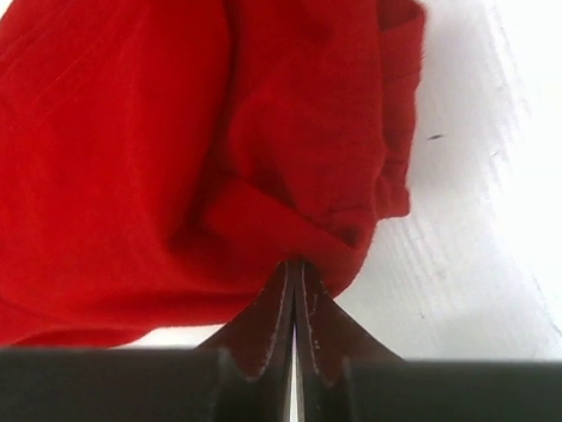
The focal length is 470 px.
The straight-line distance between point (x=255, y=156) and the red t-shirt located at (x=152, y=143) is 1.4 inches.
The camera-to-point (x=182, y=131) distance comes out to 6.5 inches.
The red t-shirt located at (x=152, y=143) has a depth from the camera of 6.4 inches.
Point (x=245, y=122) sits 6.5 inches from the camera.
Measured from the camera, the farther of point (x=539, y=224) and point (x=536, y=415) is point (x=539, y=224).
